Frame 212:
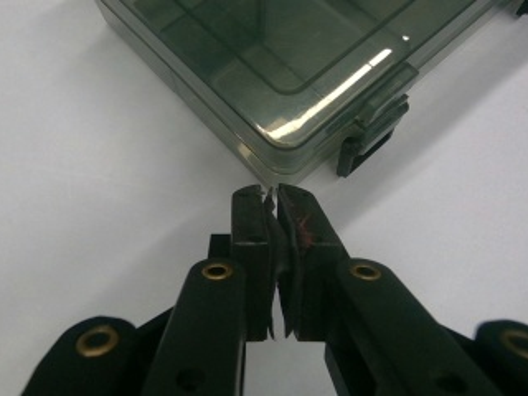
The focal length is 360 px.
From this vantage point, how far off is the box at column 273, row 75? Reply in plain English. Its depth is about 108 millimeters.
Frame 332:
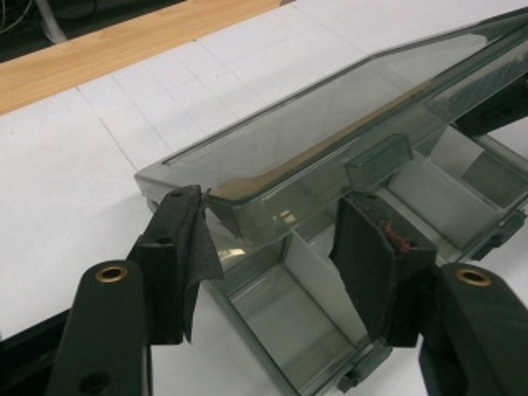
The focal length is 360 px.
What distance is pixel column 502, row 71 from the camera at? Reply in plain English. Maybe 172 millimeters.
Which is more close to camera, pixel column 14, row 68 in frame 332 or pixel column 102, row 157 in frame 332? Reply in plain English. Pixel column 102, row 157 in frame 332, it seems.
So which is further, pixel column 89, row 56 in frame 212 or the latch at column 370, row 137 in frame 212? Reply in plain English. It's pixel column 89, row 56 in frame 212.
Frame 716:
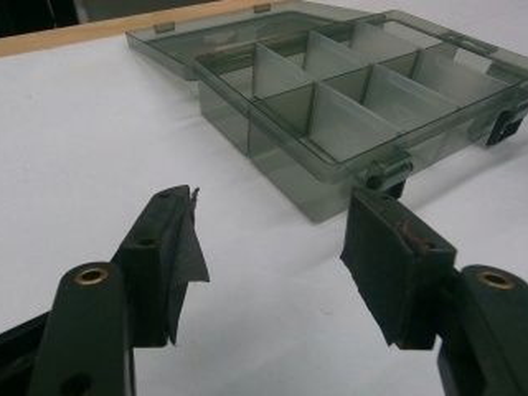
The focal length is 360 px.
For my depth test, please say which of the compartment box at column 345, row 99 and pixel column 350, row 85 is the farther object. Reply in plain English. That's pixel column 350, row 85.
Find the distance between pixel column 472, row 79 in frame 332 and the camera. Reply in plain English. Its depth is about 166 millimeters.
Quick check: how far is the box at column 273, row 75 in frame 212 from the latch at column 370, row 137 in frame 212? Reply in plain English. Close to 41 millimeters.
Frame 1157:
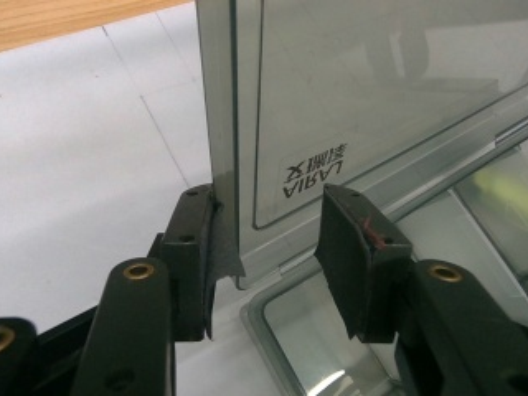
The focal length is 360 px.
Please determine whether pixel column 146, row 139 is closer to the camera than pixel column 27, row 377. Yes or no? no
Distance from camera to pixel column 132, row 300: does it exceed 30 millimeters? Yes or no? yes
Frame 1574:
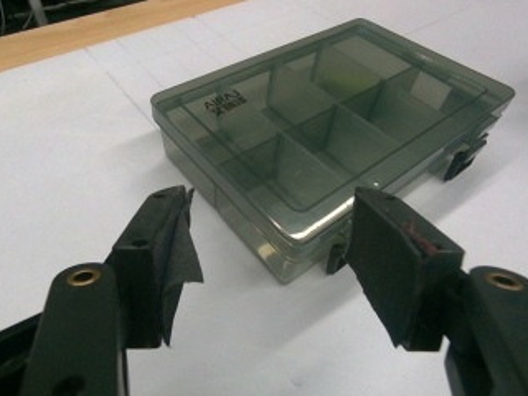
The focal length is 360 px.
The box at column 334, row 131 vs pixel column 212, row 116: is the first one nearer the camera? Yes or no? no
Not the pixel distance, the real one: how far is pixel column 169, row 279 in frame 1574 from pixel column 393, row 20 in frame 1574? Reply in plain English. The distance is about 424 millimeters.
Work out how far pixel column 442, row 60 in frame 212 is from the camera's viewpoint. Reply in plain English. Pixel column 442, row 60 in frame 212 sits about 169 millimeters away.
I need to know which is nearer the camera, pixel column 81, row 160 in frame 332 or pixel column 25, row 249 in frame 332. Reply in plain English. Pixel column 25, row 249 in frame 332 is in front.
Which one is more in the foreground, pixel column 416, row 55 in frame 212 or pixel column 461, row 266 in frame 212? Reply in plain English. Going with pixel column 416, row 55 in frame 212.
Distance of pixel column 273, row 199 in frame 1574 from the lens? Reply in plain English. Its depth is about 173 millimeters.
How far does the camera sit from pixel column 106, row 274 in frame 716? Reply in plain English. 69 millimeters.
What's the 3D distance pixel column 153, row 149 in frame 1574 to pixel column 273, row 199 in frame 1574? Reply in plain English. I get 119 millimeters.
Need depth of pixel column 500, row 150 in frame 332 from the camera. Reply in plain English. I'd say 234 millimeters.
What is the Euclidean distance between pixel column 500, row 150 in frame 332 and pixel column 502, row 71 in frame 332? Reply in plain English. Roughly 78 millimeters.
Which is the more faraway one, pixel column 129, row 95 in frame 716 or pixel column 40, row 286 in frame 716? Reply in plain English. Pixel column 129, row 95 in frame 716 is further.
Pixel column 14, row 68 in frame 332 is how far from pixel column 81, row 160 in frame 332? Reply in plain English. Roughly 173 millimeters in a straight line.
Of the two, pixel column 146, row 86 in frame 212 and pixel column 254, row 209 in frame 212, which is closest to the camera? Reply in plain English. Looks like pixel column 254, row 209 in frame 212.
